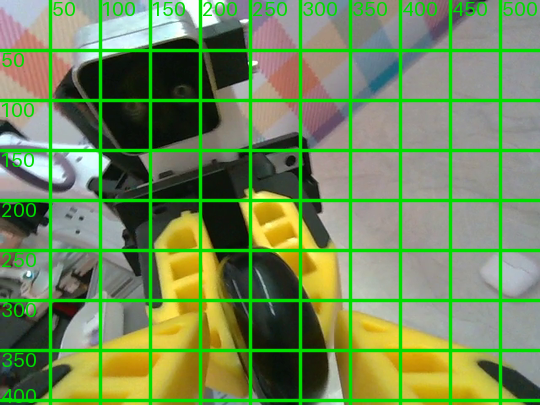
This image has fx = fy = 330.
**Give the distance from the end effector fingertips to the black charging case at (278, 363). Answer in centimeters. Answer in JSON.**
{"value_cm": 1.5}

